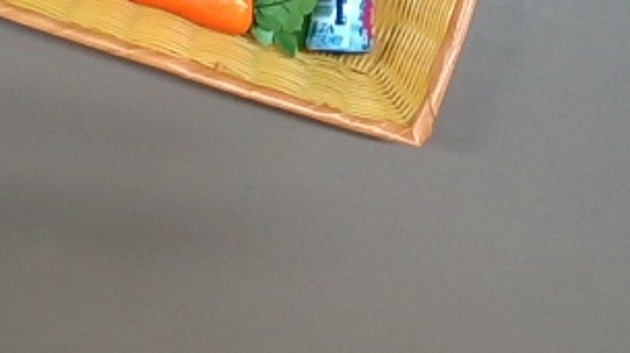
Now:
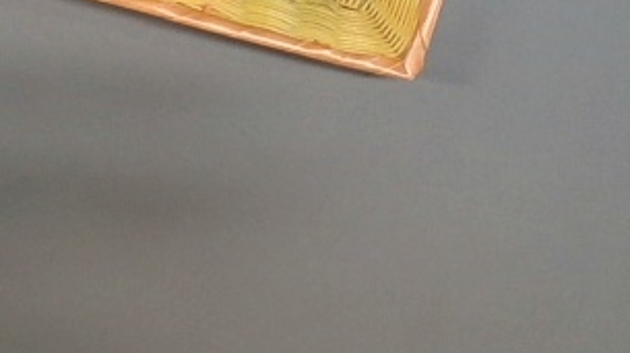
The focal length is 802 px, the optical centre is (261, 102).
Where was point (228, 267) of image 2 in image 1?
[225, 326]
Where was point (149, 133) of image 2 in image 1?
[154, 187]
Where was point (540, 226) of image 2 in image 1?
[540, 298]
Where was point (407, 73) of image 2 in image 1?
[415, 140]
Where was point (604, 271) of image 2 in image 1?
[603, 347]
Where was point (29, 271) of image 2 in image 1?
[24, 321]
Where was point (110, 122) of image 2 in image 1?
[115, 174]
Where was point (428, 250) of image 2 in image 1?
[427, 318]
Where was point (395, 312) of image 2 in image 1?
out of view
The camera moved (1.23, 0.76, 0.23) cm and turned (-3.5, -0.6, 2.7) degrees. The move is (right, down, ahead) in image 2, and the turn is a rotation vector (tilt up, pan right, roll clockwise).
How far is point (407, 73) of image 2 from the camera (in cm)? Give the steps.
Same point in image 1: (415, 140)
Lens distortion: small
Corrected for the turn = (415, 140) rotated by (3.5, 0.6, -2.7) degrees = (424, 84)
Parallax in x = 424 - 407 = 17 px
Pixels from centre = 424 - 261 = 163 px
Depth = (focal length · move right - pixels from centre · move ahead) / parallax = (802 · 1.23 - 163 · 0.23) / 17 = (986.46 - 37.49) / 17 = 948.97 / 17 = 55.8 cm
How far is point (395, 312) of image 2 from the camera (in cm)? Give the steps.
Same point in image 1: out of view, so can't triangulate
Depth ≈ 64.6 cm
